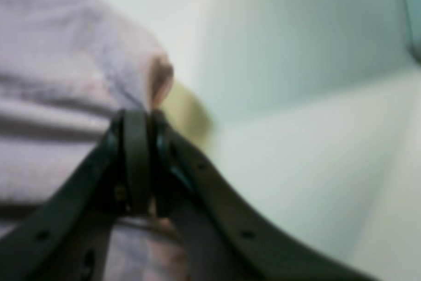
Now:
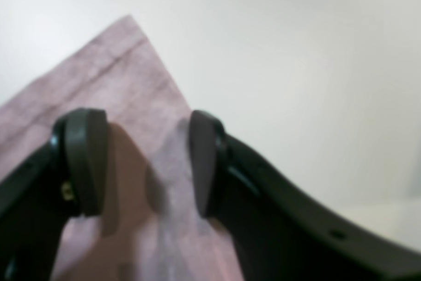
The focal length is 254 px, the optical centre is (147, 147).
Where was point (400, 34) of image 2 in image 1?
[153, 40]
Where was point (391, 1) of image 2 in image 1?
[143, 21]
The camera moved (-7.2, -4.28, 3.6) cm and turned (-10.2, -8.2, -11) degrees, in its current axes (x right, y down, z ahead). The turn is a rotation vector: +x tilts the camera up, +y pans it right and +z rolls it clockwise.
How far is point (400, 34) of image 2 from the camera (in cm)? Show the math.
Same point in image 1: (153, 40)
Lens distortion: too large to triangulate
Estimated depth ≈ 11.2 cm
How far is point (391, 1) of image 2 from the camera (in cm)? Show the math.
Same point in image 1: (143, 21)
Lens distortion: too large to triangulate
Estimated depth ≈ 11.3 cm
